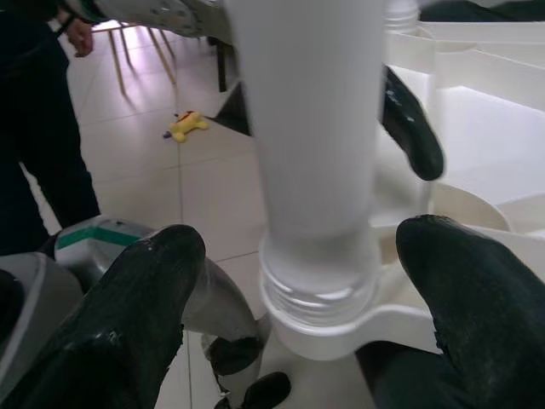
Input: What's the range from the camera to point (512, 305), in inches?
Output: 2.4
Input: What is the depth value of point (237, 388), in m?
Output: 0.578
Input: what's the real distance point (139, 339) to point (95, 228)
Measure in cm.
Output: 29.0
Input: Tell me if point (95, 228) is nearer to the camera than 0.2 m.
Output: no
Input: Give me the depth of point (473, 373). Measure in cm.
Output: 6.7
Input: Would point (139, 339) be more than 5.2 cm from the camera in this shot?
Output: yes
